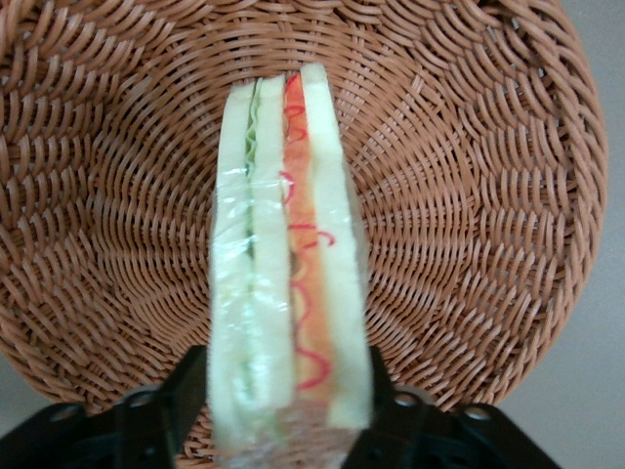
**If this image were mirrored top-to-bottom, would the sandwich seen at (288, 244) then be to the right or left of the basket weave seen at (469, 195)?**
Left.

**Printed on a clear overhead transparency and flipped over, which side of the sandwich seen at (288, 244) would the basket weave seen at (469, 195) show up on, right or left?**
Left.

